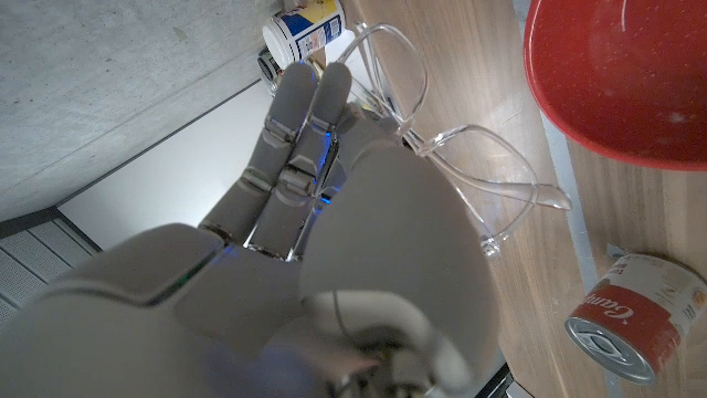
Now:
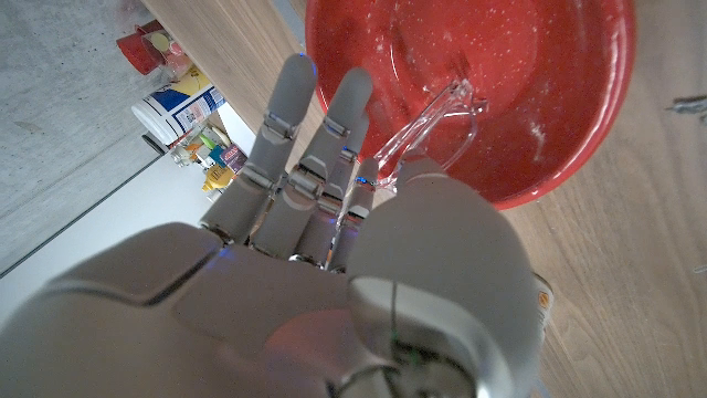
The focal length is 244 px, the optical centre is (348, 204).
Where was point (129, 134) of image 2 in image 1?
[238, 56]
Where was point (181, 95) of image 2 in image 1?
[306, 22]
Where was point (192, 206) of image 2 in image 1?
hidden
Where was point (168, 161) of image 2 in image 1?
[261, 88]
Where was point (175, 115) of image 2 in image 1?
[297, 41]
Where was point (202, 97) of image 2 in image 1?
[322, 27]
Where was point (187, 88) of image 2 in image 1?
[311, 15]
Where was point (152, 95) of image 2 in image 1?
[282, 18]
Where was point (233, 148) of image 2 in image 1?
hidden
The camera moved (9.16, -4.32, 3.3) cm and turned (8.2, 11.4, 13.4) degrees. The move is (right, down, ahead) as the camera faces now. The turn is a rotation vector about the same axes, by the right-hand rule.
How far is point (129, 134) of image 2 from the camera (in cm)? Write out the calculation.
In image 1: (238, 56)
Lens distortion: small, but non-square pixels can throw off triangulation
Depth ≈ 113.3 cm
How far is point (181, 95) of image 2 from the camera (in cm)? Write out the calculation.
In image 1: (306, 22)
Lens distortion: small, but non-square pixels can throw off triangulation
Depth ≈ 61.6 cm
